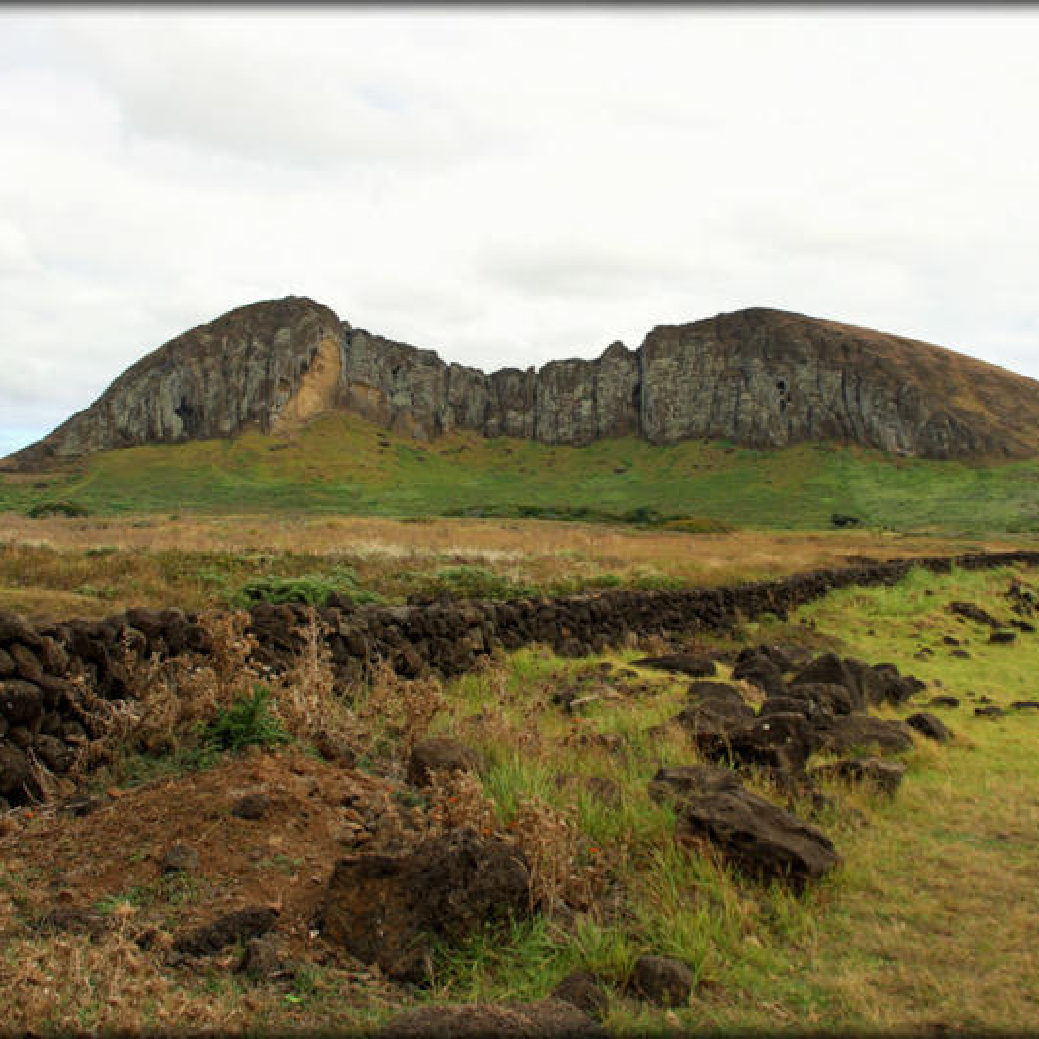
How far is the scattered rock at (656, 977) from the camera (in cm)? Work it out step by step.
Endpoints: (626, 981), (695, 981)
Actual size ≈ 35.3 cm
Size in the image = 695 - 626 = 69 px
Focal length ≈ 870 px
Distance from the camera = focal length * actual size / size in the image = 870 * 35.3 / 69 = 445.1 cm
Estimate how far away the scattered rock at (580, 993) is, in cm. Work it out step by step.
Endpoints: (556, 984), (608, 1012)
Actual size ≈ 29.3 cm
Size in the image = sqrt((608 - 556)^2 + (1012 - 984)^2) = 59 px
Distance from the camera = focal length * actual size / size in the image = 870 * 29.3 / 59 = 432.1 cm
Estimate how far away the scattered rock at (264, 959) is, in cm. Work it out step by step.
Endpoints: (240, 959), (290, 959)
Actual size ≈ 25.6 cm
Size in the image = 290 - 240 = 50 px
Distance from the camera = focal length * actual size / size in the image = 870 * 25.6 / 50 = 445.4 cm
